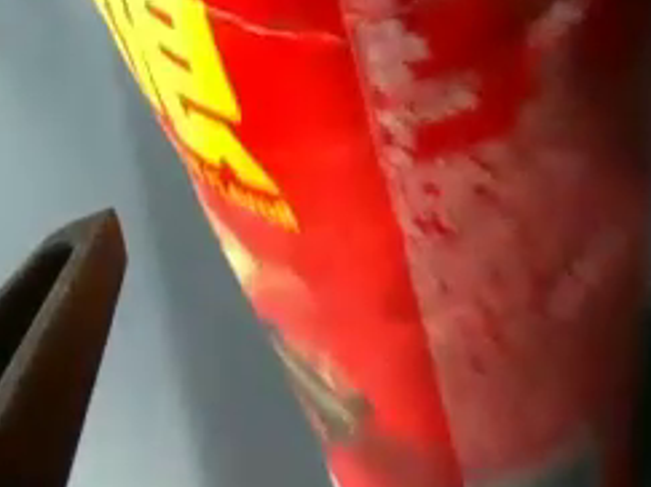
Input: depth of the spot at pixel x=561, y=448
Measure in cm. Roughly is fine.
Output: ~14 cm
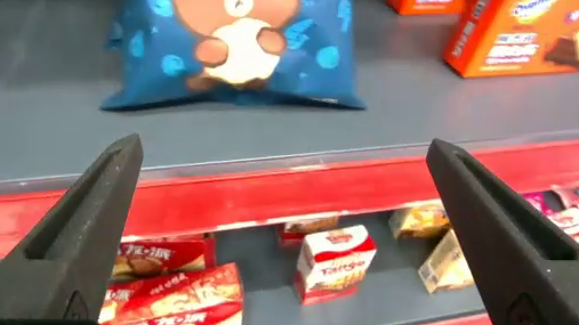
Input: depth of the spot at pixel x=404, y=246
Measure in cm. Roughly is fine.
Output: ~72 cm
